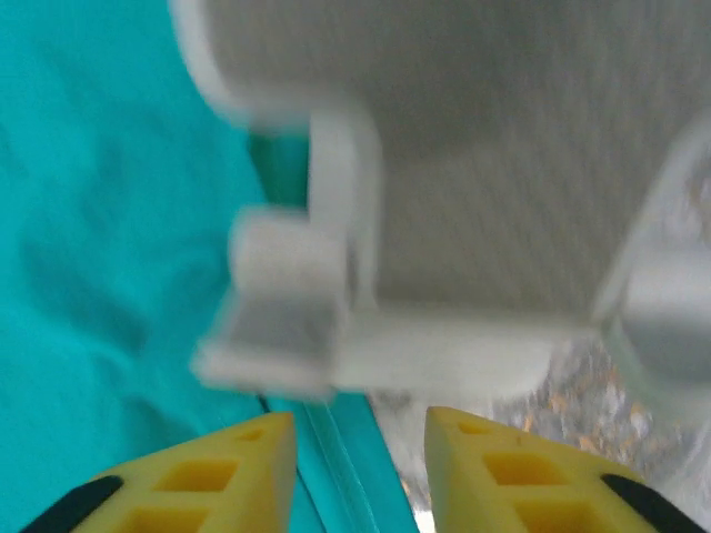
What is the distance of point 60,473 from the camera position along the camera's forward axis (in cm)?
12.9

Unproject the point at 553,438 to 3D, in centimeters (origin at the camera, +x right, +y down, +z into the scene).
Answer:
(5.6, 4.9, 12.3)

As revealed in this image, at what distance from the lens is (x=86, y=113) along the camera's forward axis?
0.122 meters

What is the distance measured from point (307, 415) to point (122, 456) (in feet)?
0.187

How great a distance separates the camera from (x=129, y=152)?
0.121m

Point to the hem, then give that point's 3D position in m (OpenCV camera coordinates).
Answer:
(334,468), at (-0.006, 0.058, 0.124)

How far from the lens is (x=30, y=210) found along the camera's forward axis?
4.87 inches

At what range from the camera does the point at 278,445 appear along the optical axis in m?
0.078

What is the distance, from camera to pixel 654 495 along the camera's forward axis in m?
0.058

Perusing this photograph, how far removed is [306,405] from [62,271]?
80mm

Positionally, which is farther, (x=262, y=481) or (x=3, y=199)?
(x=3, y=199)

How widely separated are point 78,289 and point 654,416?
16.9 cm

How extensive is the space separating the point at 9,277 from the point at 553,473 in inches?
5.70

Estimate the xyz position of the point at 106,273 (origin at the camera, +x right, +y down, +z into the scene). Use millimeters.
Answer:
(-72, 2, 124)

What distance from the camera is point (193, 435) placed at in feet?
0.415

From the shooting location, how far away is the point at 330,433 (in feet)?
0.404

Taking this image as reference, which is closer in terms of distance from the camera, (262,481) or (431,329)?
(262,481)

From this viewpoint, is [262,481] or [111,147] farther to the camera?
[111,147]
